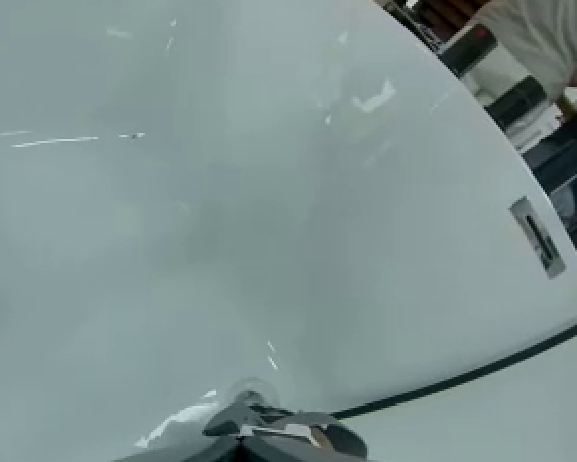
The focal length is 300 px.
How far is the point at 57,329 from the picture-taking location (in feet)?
0.885

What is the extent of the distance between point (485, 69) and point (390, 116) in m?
0.623

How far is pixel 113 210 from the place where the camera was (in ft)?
1.311

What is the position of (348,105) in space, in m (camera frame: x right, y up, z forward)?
(0.084, 0.173, 0.424)

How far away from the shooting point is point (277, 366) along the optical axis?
44.5cm

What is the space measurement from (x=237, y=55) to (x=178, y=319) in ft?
1.385

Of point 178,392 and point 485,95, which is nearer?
point 178,392

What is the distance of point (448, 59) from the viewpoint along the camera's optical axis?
1.282 ft

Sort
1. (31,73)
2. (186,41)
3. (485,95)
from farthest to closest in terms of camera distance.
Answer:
(485,95)
(186,41)
(31,73)

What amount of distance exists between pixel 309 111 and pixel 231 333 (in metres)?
0.344

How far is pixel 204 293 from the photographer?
43.3 centimetres

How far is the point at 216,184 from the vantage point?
0.491m

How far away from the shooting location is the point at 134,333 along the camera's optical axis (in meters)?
0.334

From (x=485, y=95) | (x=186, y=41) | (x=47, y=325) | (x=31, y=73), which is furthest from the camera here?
(x=485, y=95)

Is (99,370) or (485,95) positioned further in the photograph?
(485,95)

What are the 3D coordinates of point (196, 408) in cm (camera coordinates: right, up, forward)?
(-11.7, -23.2, 34.2)

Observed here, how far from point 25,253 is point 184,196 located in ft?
0.846

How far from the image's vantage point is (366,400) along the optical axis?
422 millimetres

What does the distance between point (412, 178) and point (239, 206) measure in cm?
25.4

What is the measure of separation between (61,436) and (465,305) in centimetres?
51.2

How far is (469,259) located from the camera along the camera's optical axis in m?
0.380

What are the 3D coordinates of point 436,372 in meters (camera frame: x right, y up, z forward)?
(0.218, -0.191, 0.392)

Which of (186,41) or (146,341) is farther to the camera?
(186,41)
